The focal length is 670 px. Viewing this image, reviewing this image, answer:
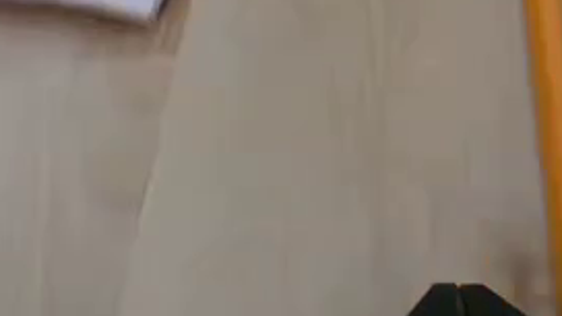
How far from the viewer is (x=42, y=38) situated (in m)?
0.18

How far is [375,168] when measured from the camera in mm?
136

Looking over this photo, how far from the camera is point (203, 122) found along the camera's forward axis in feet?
0.51

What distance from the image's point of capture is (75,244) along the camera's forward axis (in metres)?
0.15

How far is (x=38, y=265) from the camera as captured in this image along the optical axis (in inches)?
5.88

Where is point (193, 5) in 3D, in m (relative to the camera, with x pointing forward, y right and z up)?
(0.170, -0.020, 0.037)

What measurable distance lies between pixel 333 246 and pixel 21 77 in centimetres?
9.1

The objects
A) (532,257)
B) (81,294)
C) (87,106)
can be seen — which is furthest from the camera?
(87,106)

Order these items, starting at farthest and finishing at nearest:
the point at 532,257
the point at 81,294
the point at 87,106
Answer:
the point at 87,106 → the point at 81,294 → the point at 532,257

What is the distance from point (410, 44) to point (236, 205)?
0.05m

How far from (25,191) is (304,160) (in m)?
0.06

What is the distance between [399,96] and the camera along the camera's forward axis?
14.2 centimetres

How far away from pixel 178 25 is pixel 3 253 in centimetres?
6.4

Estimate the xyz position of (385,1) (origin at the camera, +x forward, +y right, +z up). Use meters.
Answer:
(0.155, 0.024, 0.036)

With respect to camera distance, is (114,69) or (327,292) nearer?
(327,292)

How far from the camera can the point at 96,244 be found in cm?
14.8

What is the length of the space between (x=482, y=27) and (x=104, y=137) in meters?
0.09

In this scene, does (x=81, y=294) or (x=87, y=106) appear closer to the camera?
(x=81, y=294)

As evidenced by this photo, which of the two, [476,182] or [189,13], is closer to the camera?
[476,182]

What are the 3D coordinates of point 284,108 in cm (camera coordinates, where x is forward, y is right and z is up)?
(14.9, 0.1, 1.1)

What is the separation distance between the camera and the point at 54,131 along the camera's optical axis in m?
0.17

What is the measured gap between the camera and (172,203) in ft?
0.48

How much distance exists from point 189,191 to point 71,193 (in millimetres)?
27
